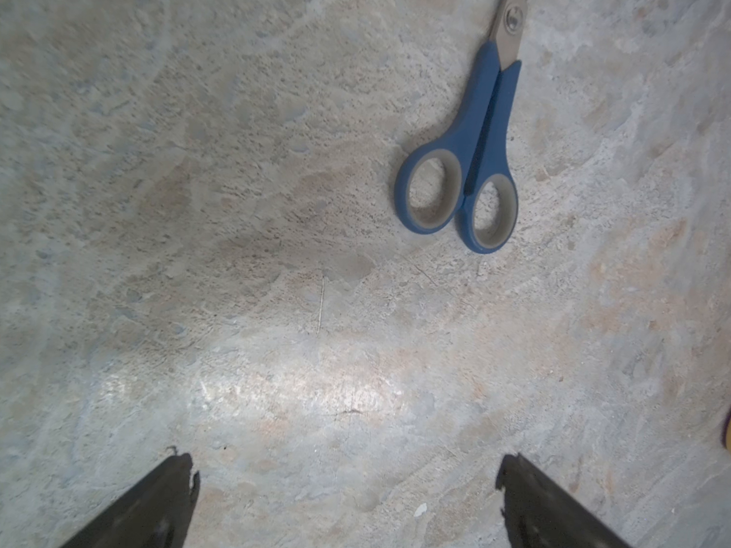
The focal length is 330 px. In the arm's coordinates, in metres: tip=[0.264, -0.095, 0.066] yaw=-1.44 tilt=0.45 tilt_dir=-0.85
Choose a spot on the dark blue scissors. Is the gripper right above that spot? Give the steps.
Dark blue scissors: at (467, 148)
Where the gripper would land: (302, 374)
Error right in the image ≈ 0.072 m
Error up in the image ≈ 0.090 m
Image right, in the arm's axes = (cos(yaw), sin(yaw)) = (cos(-1.44), sin(-1.44)) = (0.130, -0.991)
Image up, in the arm's axes = (-sin(yaw), cos(yaw)) = (0.991, 0.130)
Move = error right · image right + error up · image up = 0.072 · (0.130, -0.991) + 0.090 · (0.991, 0.130) = (0.099, -0.060) m
New position = tip + move = (0.264, -0.095) + (0.099, -0.060) = (0.363, -0.155) m
Length of the move = √(0.099² + (-0.060)²) = 0.116 m
Lined up (within 0.02 m)? 0.116 ≥ 0.02, so no
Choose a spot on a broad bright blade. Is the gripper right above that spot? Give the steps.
Broad bright blade: at (510, 16)
Where the gripper would land: (302, 374)
Error right in the image ≈ 0.092 m
Error up in the image ≈ 0.139 m
Image right, in the arm's axes = (cos(yaw), sin(yaw)) = (cos(-1.44), sin(-1.44)) = (0.130, -0.991)
Image up, in the arm's axes = (-sin(yaw), cos(yaw)) = (0.991, 0.130)
Move = error right · image right + error up · image up = 0.092 · (0.130, -0.991) + 0.139 · (0.991, 0.130) = (0.150, -0.073) m
New position = tip + move = (0.264, -0.095) + (0.150, -0.073) = (0.414, -0.168) m
Length of the move = √(0.150² + (-0.073)²) = 0.167 m
Lined up (within 0.02 m)? 0.167 ≥ 0.02, so no
